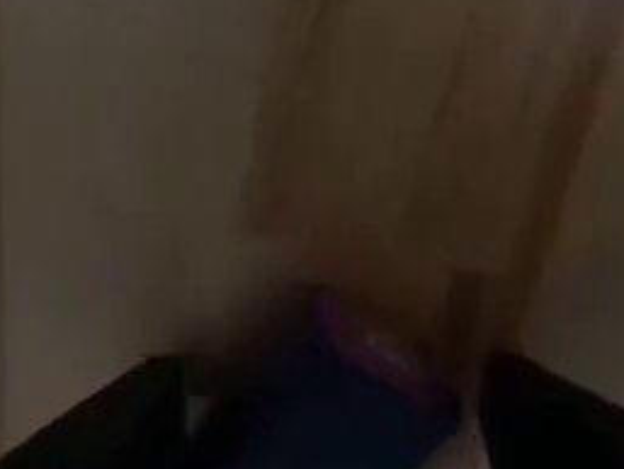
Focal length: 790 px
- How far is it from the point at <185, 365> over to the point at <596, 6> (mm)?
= 63
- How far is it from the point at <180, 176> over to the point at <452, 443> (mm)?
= 50
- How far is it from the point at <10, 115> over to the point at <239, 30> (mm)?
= 29
